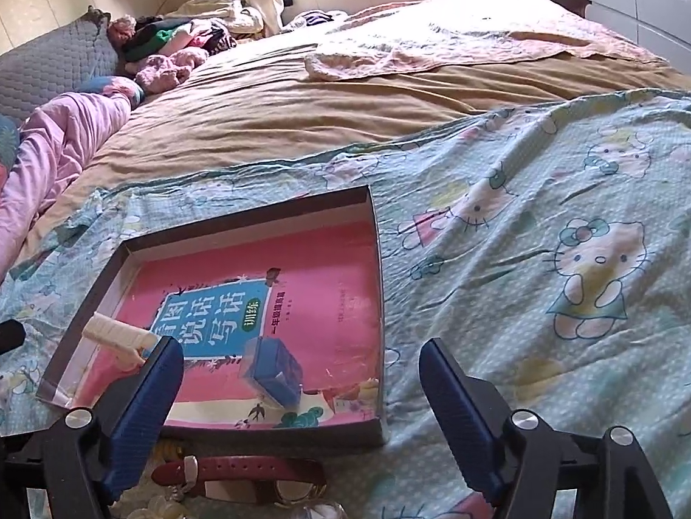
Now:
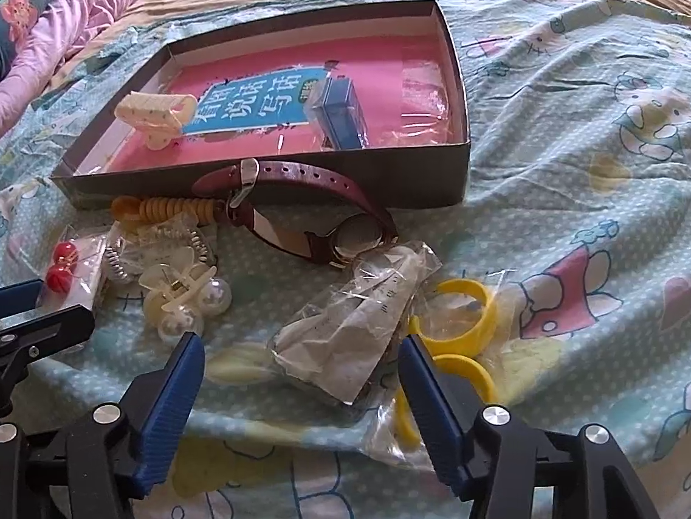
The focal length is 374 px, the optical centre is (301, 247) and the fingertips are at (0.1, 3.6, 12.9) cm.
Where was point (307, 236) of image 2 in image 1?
[253, 486]
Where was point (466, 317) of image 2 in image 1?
out of view
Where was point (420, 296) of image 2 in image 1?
out of view
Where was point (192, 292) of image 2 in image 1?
out of view
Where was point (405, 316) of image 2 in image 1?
out of view
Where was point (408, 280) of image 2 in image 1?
out of view
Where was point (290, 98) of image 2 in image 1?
[235, 324]
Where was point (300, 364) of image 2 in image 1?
out of view
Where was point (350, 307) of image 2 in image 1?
out of view
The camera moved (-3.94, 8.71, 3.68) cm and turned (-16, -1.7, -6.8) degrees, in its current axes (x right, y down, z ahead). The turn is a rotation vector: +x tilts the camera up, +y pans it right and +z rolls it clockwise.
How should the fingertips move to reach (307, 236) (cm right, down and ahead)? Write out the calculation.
In image 1: (253, 486)
Lens distortion: too large to triangulate
Depth ≈ 18.8 cm
Right of the camera = (x - centre x) * depth / focal length = (307 - 301) * 18.8 / 374 = 0.3 cm
Down from the camera = (y - centre y) * depth / focal length = (236 - 247) * 18.8 / 374 = -0.6 cm
Offset = (right, down, depth) - fingertips = (0.3, -0.6, 18.8) - (0.1, 3.6, 12.9) = (0.2, -4.2, 5.9) cm
Between the fingers? no
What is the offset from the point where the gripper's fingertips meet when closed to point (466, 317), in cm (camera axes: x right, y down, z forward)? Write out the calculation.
In image 1: out of view, so can't triangulate
Depth ≈ 14.1 cm
Right of the camera ≈ 6.8 cm
Down from the camera ≈ 2.9 cm
Offset = (right, down, depth) - fingertips = (6.8, 2.9, 14.1) - (0.1, 3.6, 12.9) = (6.7, -0.7, 1.2) cm
Between the fingers? no
